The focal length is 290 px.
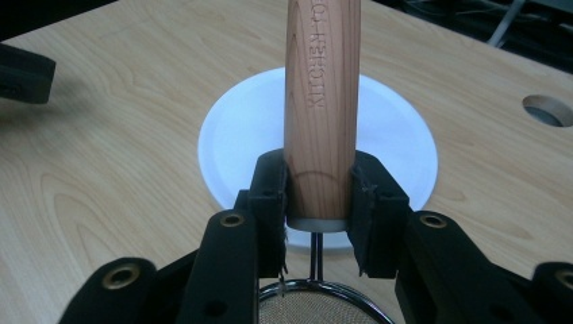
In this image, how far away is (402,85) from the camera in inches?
12.83

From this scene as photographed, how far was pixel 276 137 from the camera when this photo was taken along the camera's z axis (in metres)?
0.266

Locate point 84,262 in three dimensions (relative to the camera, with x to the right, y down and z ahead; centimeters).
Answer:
(-14.2, 7.1, 20.5)

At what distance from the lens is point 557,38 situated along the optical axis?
1436 mm

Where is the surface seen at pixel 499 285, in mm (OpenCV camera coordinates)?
(37, 22, 51)

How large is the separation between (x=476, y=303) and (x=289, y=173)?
0.059 meters

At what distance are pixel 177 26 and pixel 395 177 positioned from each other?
350mm

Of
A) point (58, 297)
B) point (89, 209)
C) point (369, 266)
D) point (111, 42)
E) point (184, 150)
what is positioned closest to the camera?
point (369, 266)

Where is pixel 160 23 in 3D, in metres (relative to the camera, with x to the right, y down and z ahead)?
(-0.175, -0.192, 0.406)

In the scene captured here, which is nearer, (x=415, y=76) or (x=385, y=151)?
(x=385, y=151)

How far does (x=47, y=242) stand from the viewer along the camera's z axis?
213 mm

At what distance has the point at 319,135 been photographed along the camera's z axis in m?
0.090

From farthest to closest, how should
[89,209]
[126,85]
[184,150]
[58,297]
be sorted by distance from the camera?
[126,85] → [184,150] → [89,209] → [58,297]

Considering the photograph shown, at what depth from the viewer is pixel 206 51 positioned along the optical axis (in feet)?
1.200

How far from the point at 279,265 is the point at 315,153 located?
0.035 metres

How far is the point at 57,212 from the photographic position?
0.748ft

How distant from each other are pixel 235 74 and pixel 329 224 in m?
0.283

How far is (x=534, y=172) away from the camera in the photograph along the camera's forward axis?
257mm

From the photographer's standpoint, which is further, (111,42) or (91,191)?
(111,42)

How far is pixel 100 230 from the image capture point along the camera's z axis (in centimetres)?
22.0

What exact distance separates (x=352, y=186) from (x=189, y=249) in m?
0.160

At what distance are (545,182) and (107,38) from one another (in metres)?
0.508

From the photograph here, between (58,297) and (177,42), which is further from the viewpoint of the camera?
(177,42)
